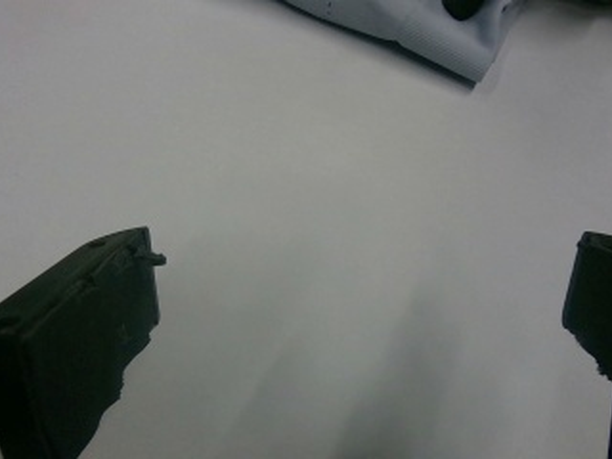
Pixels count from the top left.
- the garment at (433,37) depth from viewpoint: 0.242m
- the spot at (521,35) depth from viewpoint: 0.284m
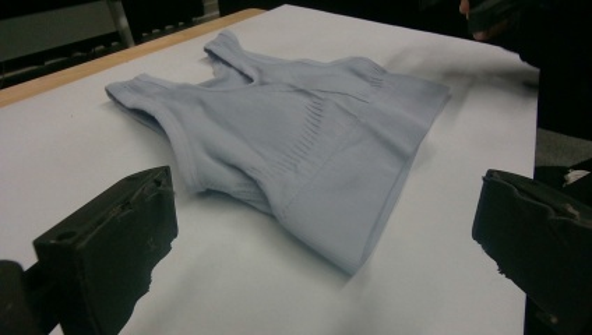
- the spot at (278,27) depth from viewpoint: 0.566m
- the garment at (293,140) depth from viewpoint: 0.252m
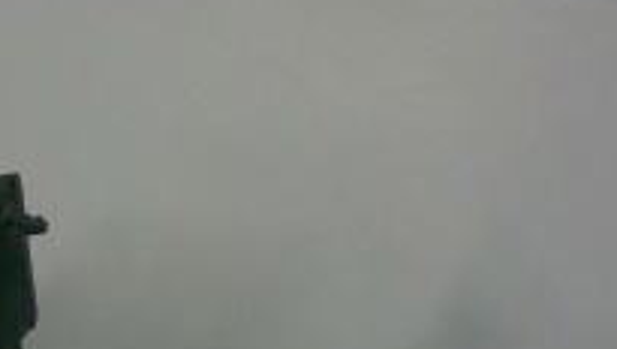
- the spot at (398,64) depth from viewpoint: 0.221m
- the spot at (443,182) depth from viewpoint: 0.191m
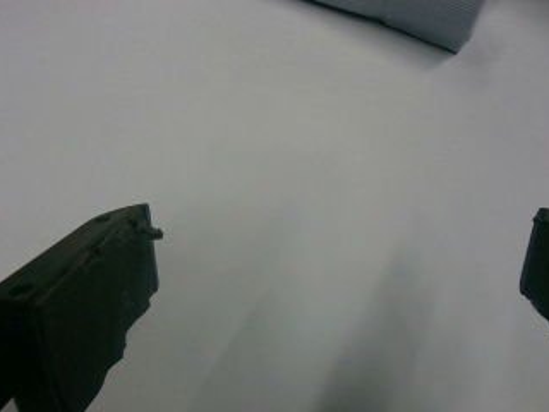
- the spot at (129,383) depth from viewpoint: 0.123m
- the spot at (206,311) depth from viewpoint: 0.137m
